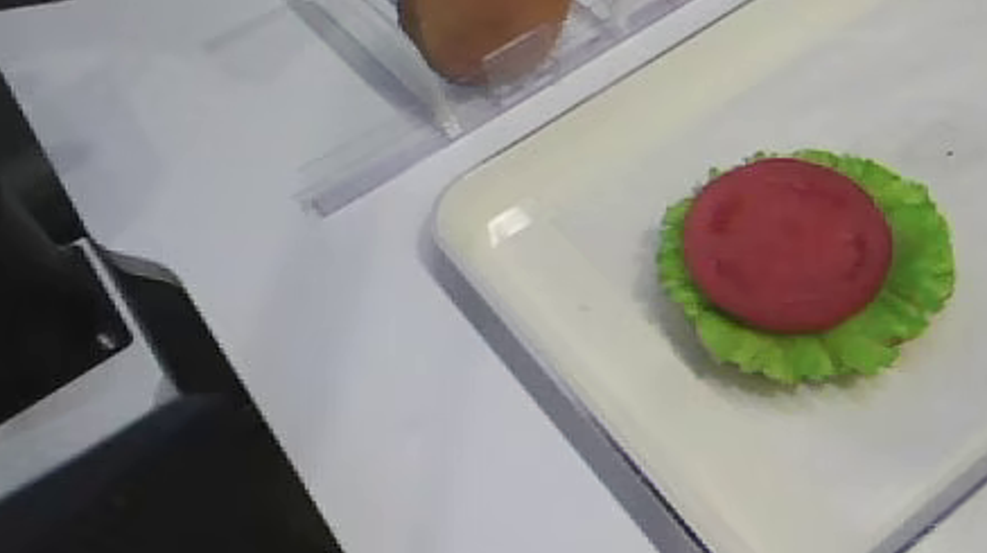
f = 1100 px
**Is the tomato slice near (787, 238) small enough across to fit a 10 centimeters opening? True or false?**
True

**camera to the tomato slice near (787, 238) distance pls
Answer in cm. Use a full sentence.**
The image puts the tomato slice near (787, 238) at a depth of 43.3 centimeters.

